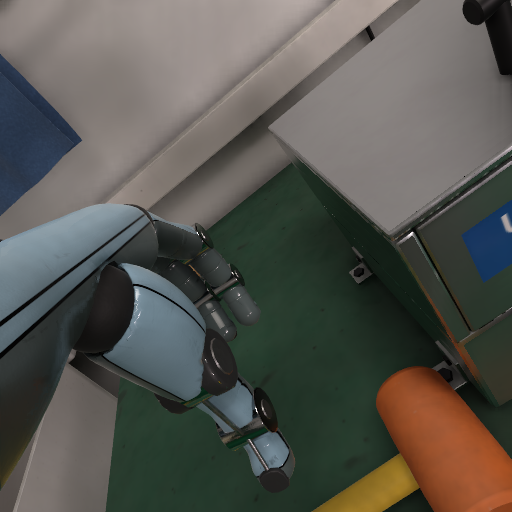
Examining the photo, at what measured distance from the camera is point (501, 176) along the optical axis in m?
0.18

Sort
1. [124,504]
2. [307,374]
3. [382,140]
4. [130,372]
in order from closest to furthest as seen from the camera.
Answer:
[130,372]
[382,140]
[307,374]
[124,504]

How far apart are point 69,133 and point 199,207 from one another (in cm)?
26.5

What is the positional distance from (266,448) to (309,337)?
0.970 ft

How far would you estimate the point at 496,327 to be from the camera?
0.767 feet

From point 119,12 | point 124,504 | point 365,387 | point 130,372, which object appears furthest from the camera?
point 119,12

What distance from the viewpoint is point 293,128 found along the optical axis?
33.9cm

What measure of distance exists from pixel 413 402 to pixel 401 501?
0.265 feet

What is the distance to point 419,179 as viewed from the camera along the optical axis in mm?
194

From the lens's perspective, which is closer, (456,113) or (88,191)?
(456,113)

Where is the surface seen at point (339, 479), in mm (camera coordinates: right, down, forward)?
(69, 185, 319)

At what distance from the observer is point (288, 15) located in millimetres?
643

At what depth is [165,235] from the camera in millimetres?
165

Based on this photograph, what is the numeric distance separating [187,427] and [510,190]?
1.377 feet

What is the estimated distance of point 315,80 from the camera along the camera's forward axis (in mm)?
705

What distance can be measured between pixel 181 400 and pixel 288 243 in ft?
1.55

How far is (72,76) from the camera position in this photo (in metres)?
0.62

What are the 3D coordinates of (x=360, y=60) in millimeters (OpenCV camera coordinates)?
(94, -176, 348)

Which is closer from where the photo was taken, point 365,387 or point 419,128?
point 419,128

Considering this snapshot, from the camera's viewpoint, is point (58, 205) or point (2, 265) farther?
point (58, 205)

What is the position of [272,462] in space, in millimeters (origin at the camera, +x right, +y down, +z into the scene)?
(6, 80, 148)

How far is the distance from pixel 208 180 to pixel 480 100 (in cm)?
59.3

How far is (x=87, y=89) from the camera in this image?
0.63 meters
